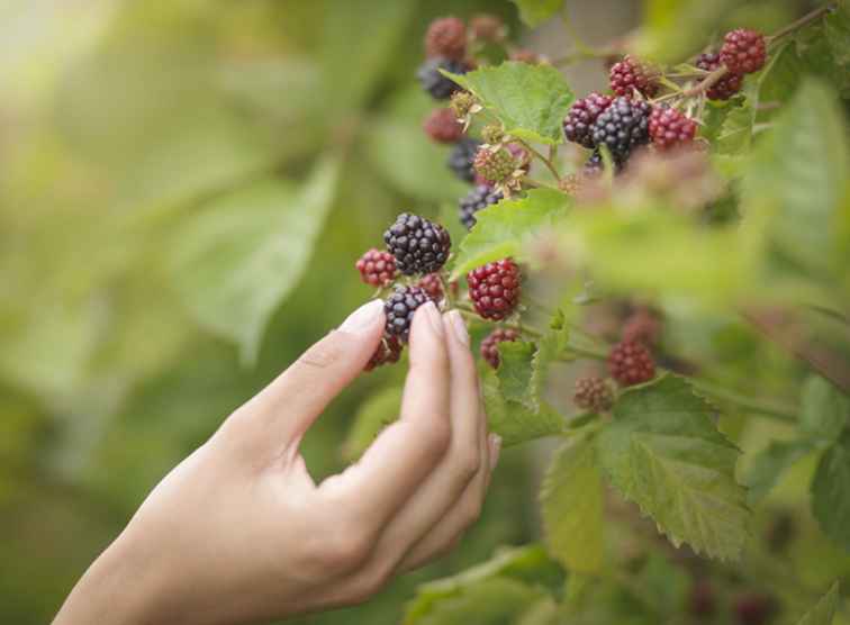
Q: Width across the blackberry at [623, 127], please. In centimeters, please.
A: 1.9 centimeters.
